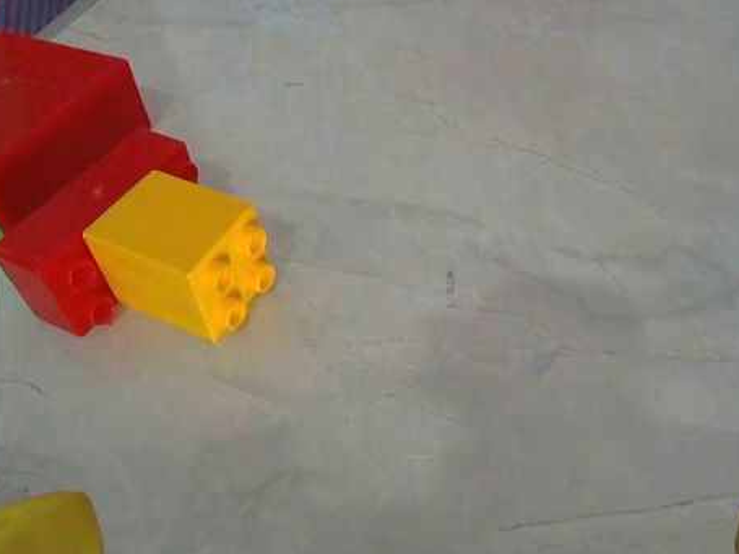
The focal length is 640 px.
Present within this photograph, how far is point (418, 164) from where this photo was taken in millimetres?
250

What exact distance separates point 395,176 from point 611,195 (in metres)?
0.082

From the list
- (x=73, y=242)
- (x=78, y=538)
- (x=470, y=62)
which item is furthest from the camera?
(x=470, y=62)

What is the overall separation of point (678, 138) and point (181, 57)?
23.0 cm

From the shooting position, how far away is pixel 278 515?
0.160 metres

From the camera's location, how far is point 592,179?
241 millimetres

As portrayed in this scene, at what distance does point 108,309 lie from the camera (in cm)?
20.2

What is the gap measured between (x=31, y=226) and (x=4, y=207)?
3.6 centimetres

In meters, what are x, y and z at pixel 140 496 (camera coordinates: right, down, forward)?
(-0.058, 0.056, 0.165)

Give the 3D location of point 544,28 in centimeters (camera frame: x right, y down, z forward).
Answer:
(9.0, -12.7, 32.1)

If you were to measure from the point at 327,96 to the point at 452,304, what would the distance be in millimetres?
129

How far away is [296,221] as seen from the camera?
231 millimetres

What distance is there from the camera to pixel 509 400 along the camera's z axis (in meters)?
0.178

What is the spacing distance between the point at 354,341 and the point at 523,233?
74 millimetres

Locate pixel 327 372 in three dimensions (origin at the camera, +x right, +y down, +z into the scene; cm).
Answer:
(-1.2, 2.8, 18.8)

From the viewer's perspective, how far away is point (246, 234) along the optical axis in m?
0.189

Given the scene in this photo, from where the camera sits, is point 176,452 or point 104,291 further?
point 104,291

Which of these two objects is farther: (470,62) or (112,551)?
(470,62)

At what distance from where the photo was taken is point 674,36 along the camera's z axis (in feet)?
1.021

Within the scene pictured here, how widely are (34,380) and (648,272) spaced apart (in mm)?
194

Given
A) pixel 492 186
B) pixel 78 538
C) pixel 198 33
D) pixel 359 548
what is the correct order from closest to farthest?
pixel 78 538 → pixel 359 548 → pixel 492 186 → pixel 198 33

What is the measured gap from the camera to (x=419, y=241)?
222 mm

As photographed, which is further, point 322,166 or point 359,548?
point 322,166
